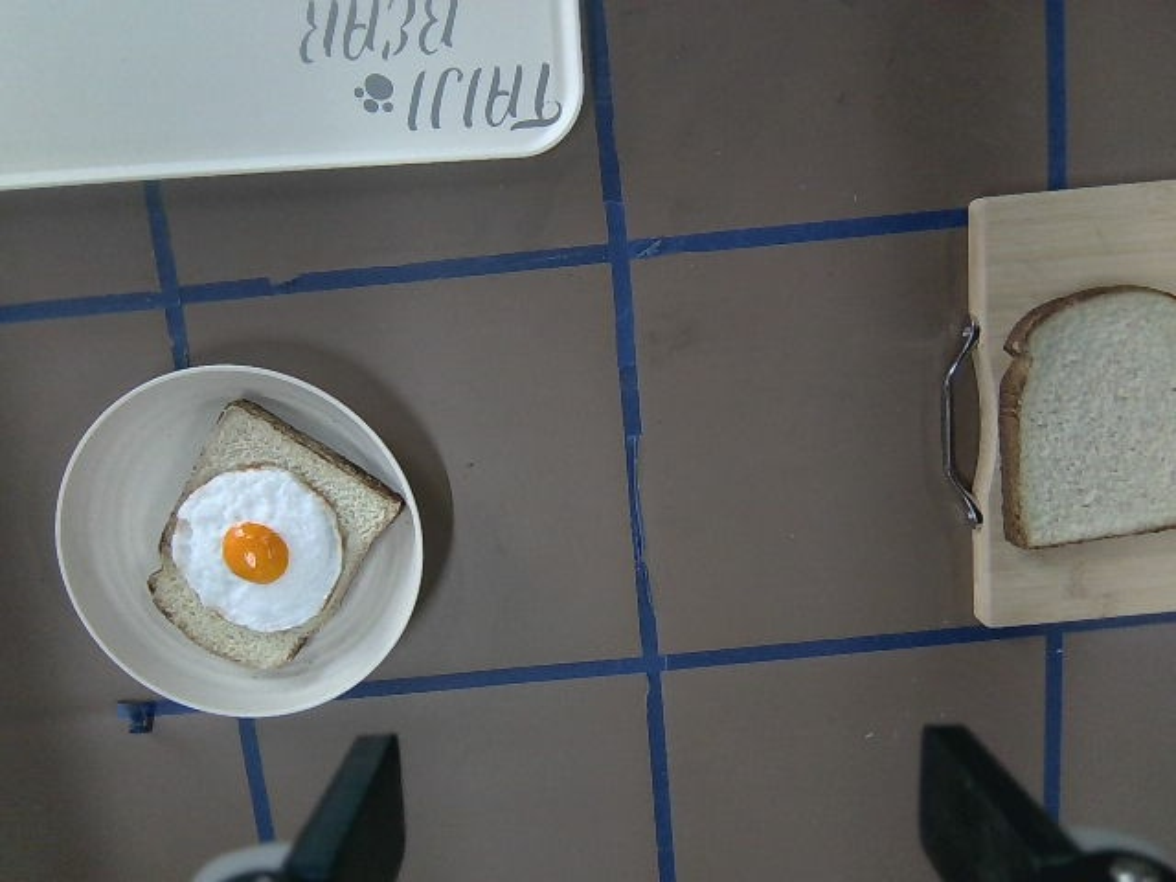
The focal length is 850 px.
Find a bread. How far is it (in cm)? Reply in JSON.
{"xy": [250, 436], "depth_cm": 45.7}
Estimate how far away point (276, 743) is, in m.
0.51
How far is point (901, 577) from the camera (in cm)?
49.4
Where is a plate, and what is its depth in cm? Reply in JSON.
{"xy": [129, 469], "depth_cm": 47.2}
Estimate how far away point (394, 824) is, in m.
0.14
